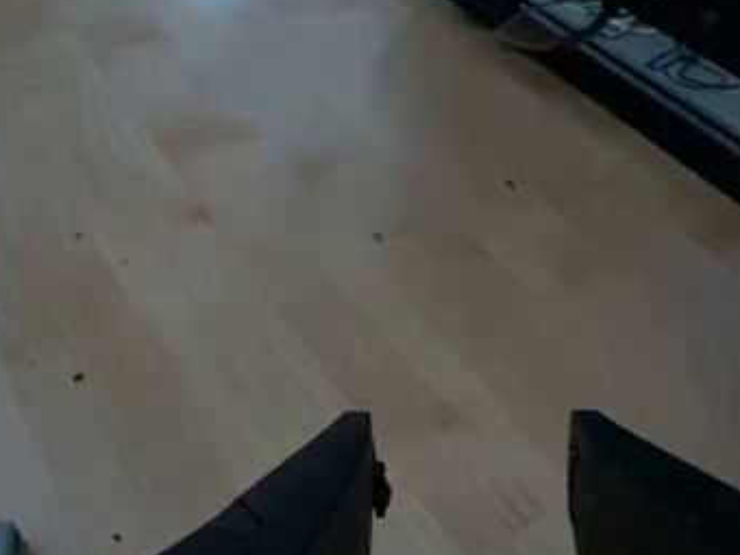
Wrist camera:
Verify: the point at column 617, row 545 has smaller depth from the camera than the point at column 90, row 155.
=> Yes.
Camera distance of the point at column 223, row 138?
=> 12.5 in.
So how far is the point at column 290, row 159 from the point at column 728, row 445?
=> 8.1 in.
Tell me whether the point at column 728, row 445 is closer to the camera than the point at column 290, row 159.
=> Yes.
